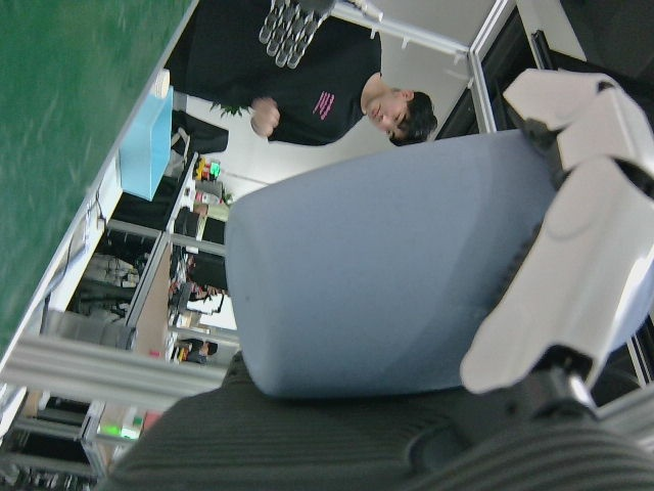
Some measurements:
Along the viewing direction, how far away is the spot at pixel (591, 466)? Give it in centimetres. 6.5 centimetres
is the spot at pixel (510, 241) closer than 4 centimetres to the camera nope
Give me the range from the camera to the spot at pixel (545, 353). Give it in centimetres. 7.6 centimetres
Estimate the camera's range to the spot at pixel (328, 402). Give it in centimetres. 10.7 centimetres
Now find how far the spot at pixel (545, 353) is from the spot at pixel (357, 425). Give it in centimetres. 4.0 centimetres
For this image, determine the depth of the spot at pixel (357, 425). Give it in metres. 0.097 metres
